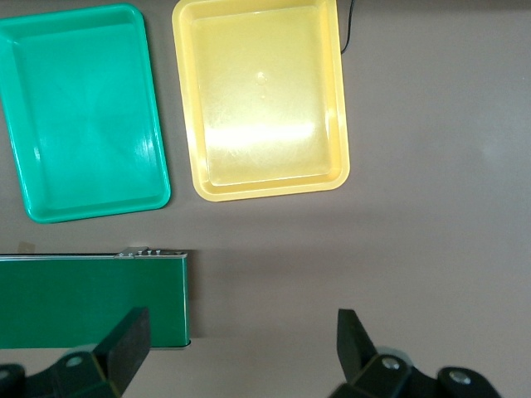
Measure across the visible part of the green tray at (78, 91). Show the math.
Physical span ≈ 25.0 cm
Opposite edges: (7, 125), (155, 101)
Apparent span = √((155 - 7)² + (125 - 101)²) = 150 px
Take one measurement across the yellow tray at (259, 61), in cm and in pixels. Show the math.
Physical span ≈ 26.1 cm
Opposite edges: (184, 102), (342, 88)
Apparent span = √((342 - 184)² + (102 - 88)²) = 159 px
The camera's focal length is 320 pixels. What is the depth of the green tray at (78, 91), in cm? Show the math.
Distance = focal length × physical span / apparent span = 320 × 25.0 / 150 = 53.3 cm
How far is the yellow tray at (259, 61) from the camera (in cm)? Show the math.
Distance = focal length × physical span / apparent span = 320 × 26.1 / 159 = 52.5 cm
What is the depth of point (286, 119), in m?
0.552
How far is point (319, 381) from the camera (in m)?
0.604
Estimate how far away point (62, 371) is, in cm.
10.0
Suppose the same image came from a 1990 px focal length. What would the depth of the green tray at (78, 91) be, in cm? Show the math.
Distance = focal length × physical span / apparent span = 1990 × 25.0 / 150 = 331.7 cm
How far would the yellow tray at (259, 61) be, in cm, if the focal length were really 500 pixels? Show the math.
Distance = focal length × physical span / apparent span = 500 × 26.1 / 159 = 82.1 cm
